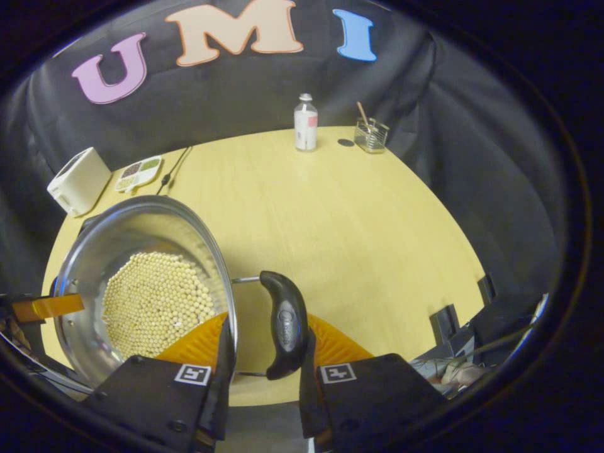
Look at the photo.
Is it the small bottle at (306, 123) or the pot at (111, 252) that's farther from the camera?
small bottle
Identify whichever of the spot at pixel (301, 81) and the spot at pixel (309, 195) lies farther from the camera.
spot at pixel (301, 81)
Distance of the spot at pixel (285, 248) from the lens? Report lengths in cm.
27.8
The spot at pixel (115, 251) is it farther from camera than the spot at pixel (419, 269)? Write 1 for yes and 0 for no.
0
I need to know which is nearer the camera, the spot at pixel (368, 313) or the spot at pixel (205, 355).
spot at pixel (205, 355)
